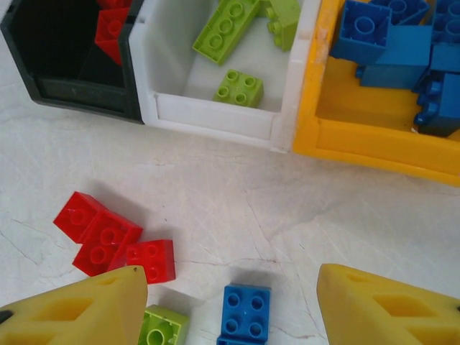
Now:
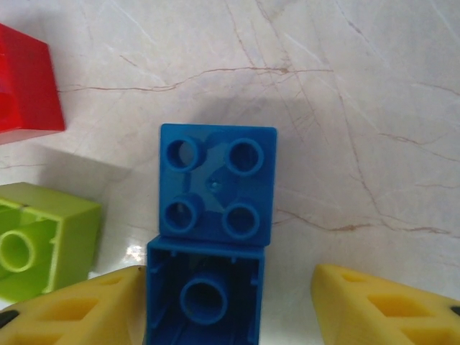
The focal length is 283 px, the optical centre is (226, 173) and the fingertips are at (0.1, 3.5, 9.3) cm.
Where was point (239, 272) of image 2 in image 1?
out of view
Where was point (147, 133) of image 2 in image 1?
[213, 284]
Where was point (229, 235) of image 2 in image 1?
[251, 336]
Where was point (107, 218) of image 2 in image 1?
[190, 325]
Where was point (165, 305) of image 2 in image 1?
out of view
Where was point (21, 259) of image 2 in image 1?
[157, 343]
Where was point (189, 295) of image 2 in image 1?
out of view
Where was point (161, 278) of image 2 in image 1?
out of view
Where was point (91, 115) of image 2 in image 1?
[189, 273]
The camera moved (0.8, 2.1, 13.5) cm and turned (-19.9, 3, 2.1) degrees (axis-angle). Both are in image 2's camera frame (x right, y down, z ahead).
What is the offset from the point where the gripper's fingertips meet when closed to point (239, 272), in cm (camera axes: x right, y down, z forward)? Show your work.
In image 1: out of view, so can't triangulate
Estimated depth ≈ 7.8 cm
Right of the camera = (x − centre x) × depth ÷ focal length = (239 − 226) × 7.8 ÷ 283 = 0.4 cm
Down from the camera = (y − centre y) × depth ÷ focal length = (272 − 173) × 7.8 ÷ 283 = 2.7 cm
Offset = (right, down, depth) − fingertips = (0.4, 2.7, 7.8) − (0.1, 3.5, 9.3) = (0.3, -0.8, -1.5) cm
If I closed now, would that point be between the fingertips? maybe
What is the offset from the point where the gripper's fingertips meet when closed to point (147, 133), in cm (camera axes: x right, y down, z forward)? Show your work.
In image 1: (213, 284)
Lens distortion: small
Corrected for the turn = (213, 284) rotated by (19.9, -3, -2.1) degrees = (201, 181)
Parallax in x = 201 − 147 = 54 px
Pixels from centre = 201 − 226 = -25 px
Depth = (focal length × move right − pixels from centre × move ahead) ÷ parallax = (283 × 0.8 − (-25) × 13.5) ÷ 54 = (226.4 − (-337.5)) ÷ 54 = 563.9 ÷ 54 = 10.4 cm
Right of the camera = (x − centre x) × depth ÷ focal length = (147 − 226) × 10.4 ÷ 283 = -2.9 cm
Down from the camera = (y − centre y) × depth ÷ focal length = (133 − 173) × 10.4 ÷ 283 = -1.5 cm
Offset = (right, down, depth) − fingertips = (-2.9, -1.5, 10.4) − (0.1, 3.5, 9.3) = (-3.0, -5.0, 1.1) cm
If I closed now, would that point be between the fingertips? no
